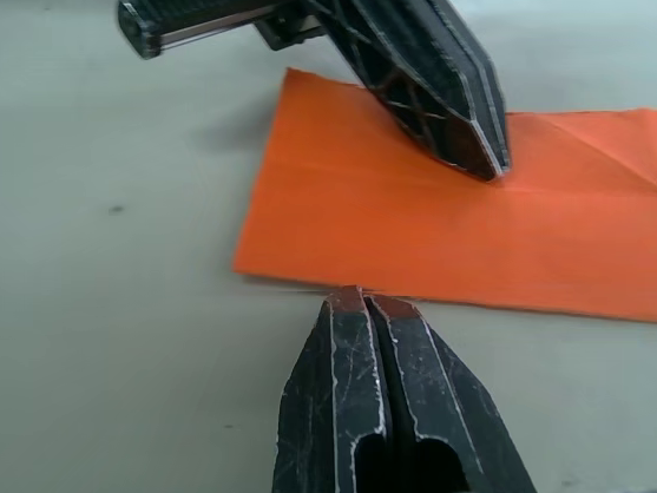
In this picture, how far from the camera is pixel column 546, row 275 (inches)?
4.4

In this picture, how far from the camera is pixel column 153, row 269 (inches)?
4.4

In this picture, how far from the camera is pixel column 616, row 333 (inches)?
4.1

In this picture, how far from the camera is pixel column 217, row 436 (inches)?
3.4

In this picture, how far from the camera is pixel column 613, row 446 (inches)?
3.5

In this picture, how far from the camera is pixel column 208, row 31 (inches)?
4.9

